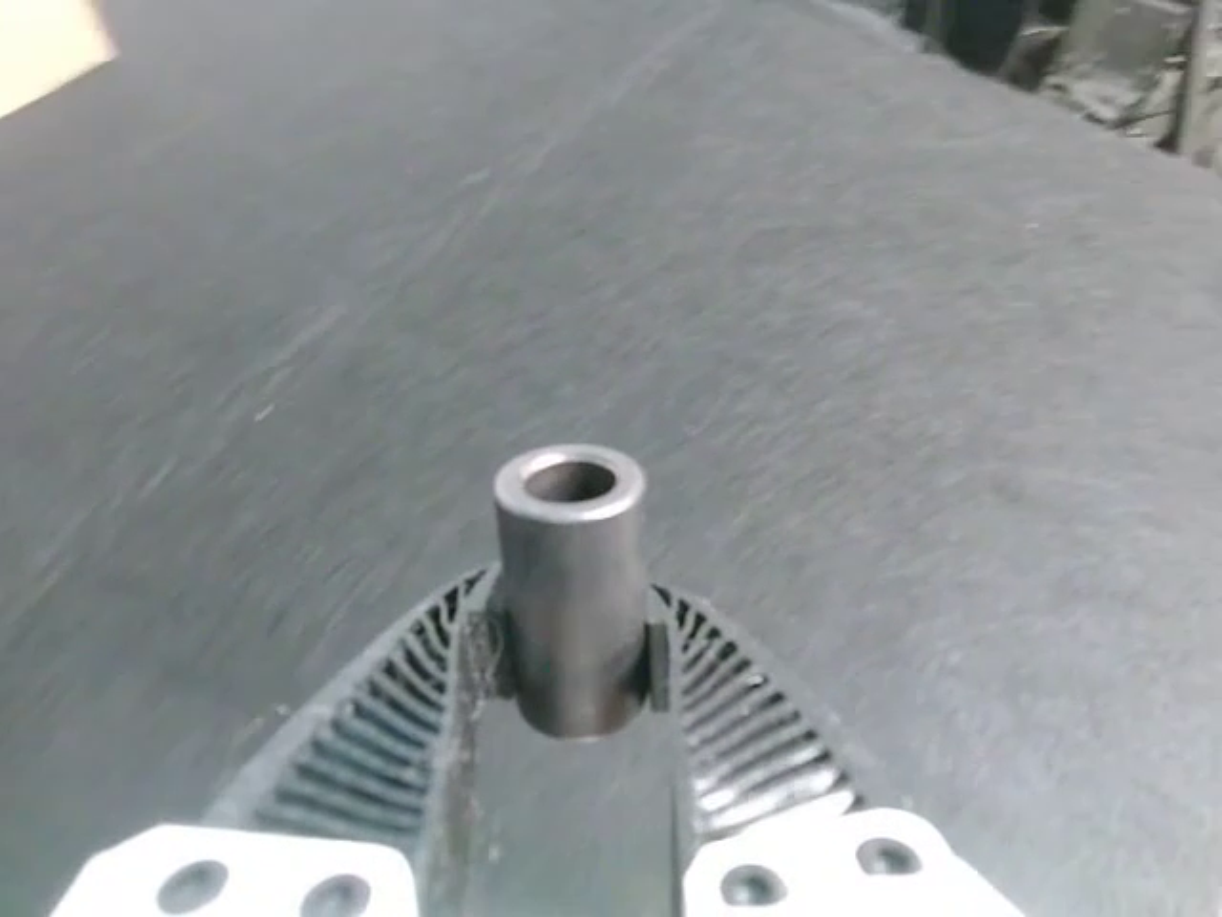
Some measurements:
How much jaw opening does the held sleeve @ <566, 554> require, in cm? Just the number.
2.0
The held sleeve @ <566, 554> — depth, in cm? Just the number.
10.8
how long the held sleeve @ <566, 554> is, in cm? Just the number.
4.1
